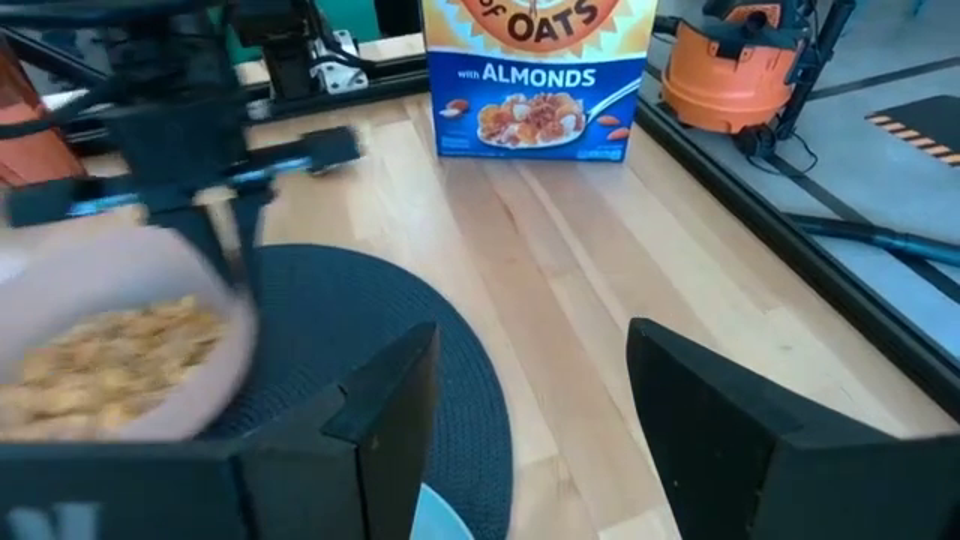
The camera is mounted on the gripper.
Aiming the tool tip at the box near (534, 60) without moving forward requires 0.04 metres right and 0.07 metres up.
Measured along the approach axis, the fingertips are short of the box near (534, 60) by 0.37 metres.
